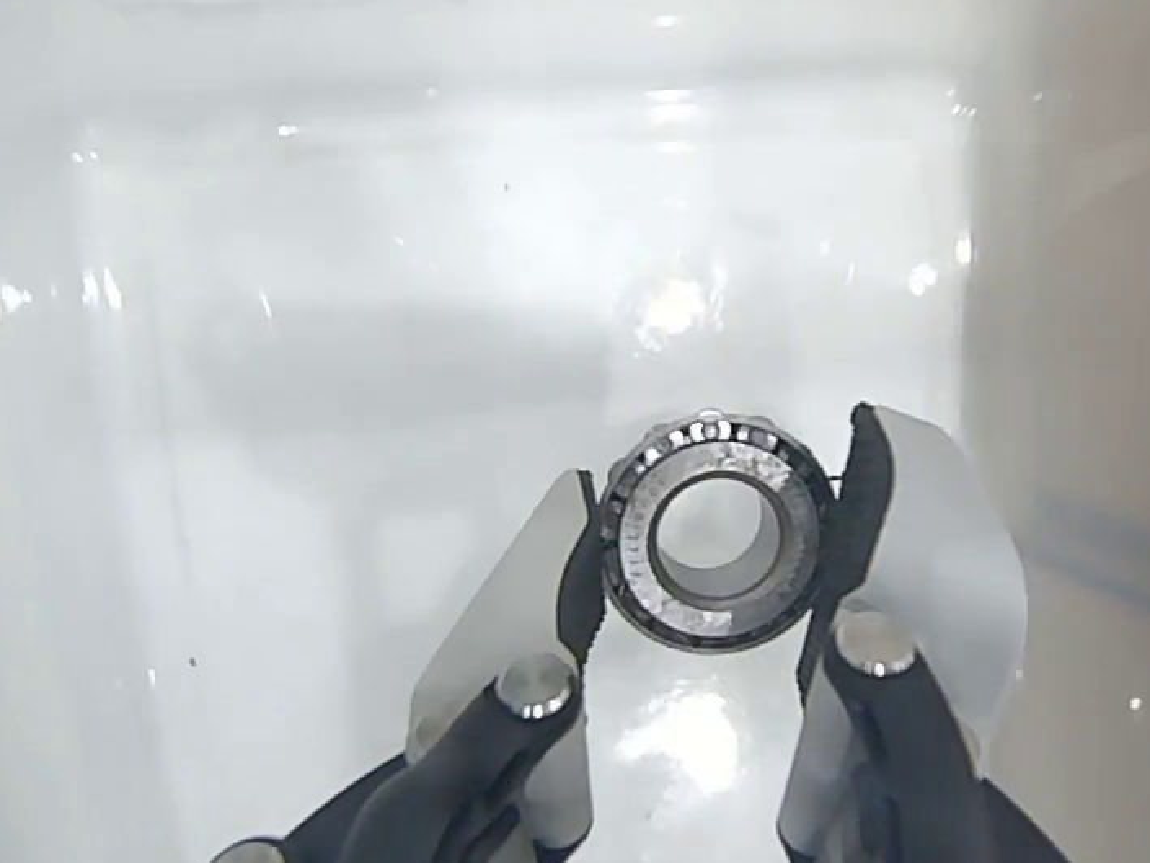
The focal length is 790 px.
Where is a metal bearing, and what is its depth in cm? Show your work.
Location: (728, 606)
Opposite edges: (690, 648), (733, 417)
Size in the image = sqrt((733 - 690)^2 + (648 - 417)^2) = 235 px
Actual size ≈ 3.6 cm
Depth = focal length * actual size / size in the image = 790 * 3.6 / 235 = 12.1 cm
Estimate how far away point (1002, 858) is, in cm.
7.4
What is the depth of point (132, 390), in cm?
14.6
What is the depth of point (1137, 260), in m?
0.111
